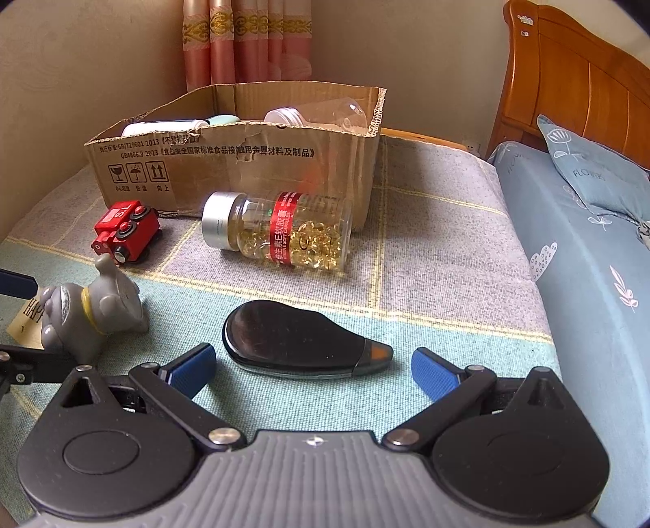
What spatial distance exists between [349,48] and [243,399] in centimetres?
124.5

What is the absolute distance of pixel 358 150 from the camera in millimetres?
171

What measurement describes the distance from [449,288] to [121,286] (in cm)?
20.4

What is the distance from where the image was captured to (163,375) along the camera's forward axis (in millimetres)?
90

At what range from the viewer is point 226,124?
174 millimetres

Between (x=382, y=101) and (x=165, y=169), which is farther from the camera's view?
(x=382, y=101)

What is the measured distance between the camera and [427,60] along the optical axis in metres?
0.886

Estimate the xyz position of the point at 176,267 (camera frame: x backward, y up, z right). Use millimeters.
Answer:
(-200, 8, -98)

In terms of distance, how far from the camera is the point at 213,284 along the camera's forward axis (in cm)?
19.0

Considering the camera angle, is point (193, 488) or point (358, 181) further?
point (358, 181)

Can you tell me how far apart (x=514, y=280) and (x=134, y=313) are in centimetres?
26.1

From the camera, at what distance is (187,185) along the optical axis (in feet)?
0.698

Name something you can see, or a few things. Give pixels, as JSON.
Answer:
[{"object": "blue sheet", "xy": [589, 260]}]

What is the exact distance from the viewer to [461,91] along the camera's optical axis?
931mm

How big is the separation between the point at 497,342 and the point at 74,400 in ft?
0.684

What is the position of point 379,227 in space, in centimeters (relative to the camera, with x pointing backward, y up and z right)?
(-23.5, 4.1, 5.1)

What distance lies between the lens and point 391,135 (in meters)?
0.396

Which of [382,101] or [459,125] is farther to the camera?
[459,125]
